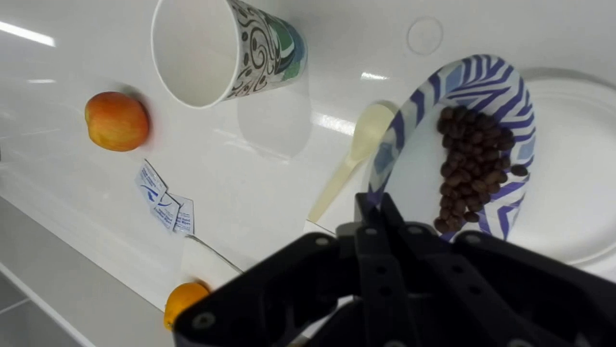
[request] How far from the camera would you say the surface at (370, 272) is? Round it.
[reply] I'd estimate 10 cm.
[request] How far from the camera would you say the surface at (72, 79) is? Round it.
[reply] I'd estimate 56 cm.
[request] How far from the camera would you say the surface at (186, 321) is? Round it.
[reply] I'd estimate 9 cm.
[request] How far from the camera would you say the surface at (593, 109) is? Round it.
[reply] I'd estimate 24 cm.
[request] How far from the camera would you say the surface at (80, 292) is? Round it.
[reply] I'd estimate 61 cm.
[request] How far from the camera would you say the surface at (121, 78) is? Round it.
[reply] I'd estimate 50 cm.
